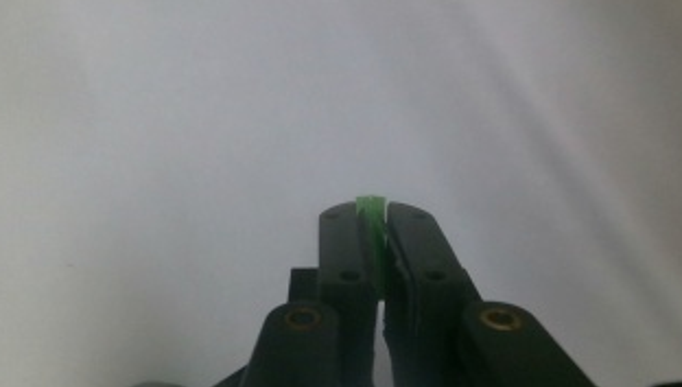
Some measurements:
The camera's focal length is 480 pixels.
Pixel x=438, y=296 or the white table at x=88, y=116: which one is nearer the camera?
pixel x=438, y=296

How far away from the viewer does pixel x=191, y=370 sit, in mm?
around 149 mm

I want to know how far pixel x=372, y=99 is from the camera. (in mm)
around 172 mm

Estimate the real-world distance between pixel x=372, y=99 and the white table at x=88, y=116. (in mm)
around 111 mm

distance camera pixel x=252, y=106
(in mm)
around 178 mm

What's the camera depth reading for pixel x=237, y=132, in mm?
around 175 mm

